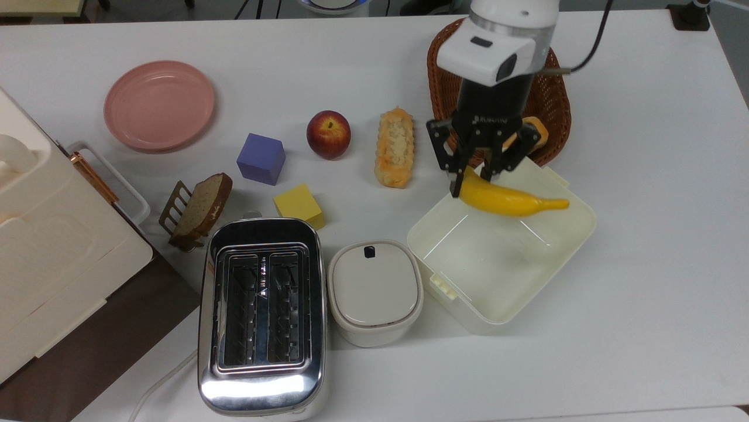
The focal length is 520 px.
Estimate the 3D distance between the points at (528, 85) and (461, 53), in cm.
10.2
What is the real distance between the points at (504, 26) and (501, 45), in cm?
1.9
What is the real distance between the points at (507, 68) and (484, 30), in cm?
4.5
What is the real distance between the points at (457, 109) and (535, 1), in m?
0.14
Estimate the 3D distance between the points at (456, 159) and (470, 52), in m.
0.17
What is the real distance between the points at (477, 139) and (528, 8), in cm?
15.8
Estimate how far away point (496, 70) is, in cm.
48.4
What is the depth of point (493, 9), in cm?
49.8
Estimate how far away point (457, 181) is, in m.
0.65
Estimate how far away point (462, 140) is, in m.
0.61
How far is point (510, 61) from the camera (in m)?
0.50
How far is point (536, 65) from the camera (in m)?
0.53
